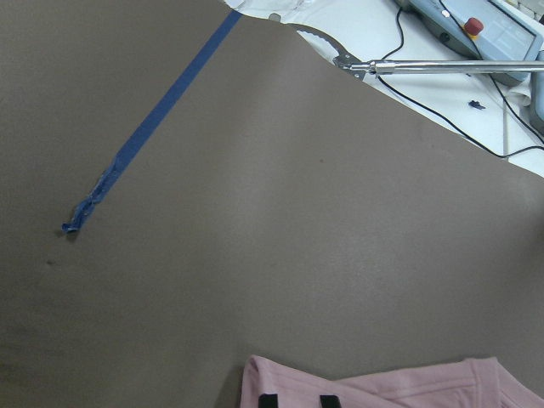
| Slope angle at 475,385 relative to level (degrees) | 1° |
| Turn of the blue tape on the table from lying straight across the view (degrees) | 70° |
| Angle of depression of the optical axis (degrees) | 54° |
